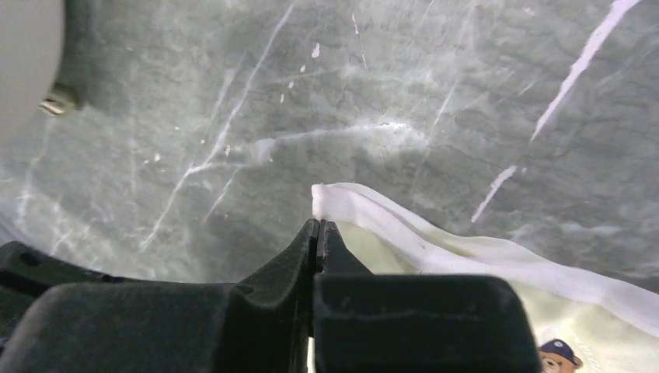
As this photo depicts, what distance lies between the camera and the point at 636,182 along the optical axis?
0.120m

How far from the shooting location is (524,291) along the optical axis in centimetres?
14.5

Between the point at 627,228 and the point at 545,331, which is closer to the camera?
the point at 627,228

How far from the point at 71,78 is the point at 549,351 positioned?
348 mm

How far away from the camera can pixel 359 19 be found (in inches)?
5.77

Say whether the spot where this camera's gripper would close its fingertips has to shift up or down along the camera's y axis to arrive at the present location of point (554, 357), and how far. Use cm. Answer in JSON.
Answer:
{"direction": "down", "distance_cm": 5.8}

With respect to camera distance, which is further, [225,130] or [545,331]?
[225,130]

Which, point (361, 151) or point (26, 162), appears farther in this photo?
point (26, 162)

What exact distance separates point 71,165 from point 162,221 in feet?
0.373

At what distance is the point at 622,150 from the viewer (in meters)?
0.119

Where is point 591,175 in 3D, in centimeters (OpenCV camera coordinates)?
(9.6, -0.4, 12.5)

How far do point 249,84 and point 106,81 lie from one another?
5.03 inches

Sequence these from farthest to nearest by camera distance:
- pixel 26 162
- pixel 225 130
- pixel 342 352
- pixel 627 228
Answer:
pixel 26 162 → pixel 225 130 → pixel 627 228 → pixel 342 352

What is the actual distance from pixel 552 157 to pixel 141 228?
28.1cm

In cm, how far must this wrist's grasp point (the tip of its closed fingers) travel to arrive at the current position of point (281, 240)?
6.3

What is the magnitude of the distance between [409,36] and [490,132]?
52 mm

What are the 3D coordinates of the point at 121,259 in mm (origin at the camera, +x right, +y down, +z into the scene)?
(-191, 67, 299)

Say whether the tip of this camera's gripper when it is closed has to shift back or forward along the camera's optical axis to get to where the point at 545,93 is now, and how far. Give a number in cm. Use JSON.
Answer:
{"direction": "back", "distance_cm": 2.5}

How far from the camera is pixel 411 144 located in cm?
15.2

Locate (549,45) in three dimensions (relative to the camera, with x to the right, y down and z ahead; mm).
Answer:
(77, -50, 120)

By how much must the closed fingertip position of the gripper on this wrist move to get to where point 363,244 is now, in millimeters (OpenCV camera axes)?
(20, 11, 22)

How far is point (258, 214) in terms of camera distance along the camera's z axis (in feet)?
0.679

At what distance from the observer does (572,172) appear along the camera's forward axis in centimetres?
12.8

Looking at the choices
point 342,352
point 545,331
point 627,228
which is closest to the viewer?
point 342,352

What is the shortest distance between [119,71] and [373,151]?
7.34 inches

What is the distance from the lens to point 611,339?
0.449 ft

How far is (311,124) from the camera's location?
172 mm
